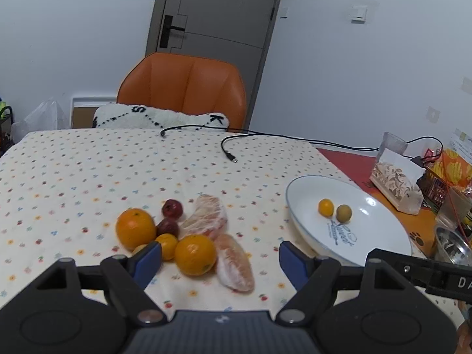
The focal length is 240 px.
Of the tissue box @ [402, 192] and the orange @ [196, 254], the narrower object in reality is the orange.
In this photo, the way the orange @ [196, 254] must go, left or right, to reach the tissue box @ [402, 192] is right.
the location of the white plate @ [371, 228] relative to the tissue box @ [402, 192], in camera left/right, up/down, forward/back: 15.1 cm left, 5.4 cm down and 8.7 cm back
